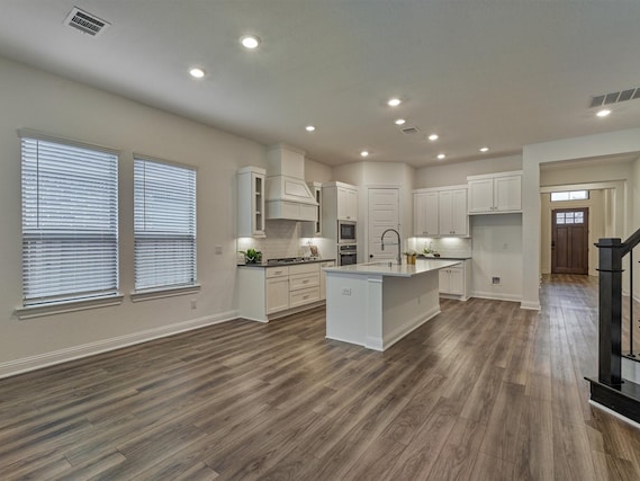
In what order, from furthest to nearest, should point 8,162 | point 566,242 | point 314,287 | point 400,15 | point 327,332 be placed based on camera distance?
point 566,242
point 314,287
point 327,332
point 8,162
point 400,15

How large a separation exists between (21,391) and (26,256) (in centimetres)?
129

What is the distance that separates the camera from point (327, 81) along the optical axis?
367cm

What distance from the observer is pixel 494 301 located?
6997 millimetres

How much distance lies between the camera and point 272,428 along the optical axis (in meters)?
2.27

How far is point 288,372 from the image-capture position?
3.23 metres

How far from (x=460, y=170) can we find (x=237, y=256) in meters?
5.43

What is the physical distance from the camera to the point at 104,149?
12.2 feet

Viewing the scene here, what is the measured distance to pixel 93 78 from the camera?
136 inches

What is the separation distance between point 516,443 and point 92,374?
11.8 ft

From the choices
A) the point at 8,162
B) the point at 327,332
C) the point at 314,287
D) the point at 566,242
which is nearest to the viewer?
the point at 8,162

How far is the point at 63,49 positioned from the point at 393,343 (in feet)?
15.1

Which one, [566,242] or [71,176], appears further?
[566,242]

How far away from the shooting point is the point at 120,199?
3930 millimetres

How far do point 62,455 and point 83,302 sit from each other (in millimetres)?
2018

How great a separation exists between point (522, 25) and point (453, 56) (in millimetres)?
582

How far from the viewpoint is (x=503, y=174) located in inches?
266

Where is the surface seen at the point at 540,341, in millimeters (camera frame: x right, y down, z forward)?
(2755, 1270, 4262)

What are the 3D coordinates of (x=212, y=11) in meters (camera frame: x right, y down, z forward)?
(-0.84, -1.76, 2.50)

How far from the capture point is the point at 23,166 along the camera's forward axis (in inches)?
125

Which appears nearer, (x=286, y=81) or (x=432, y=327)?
(x=286, y=81)

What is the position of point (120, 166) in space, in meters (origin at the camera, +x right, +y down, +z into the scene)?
(-2.45, -0.91, 3.93)

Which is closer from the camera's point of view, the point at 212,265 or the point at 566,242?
the point at 212,265
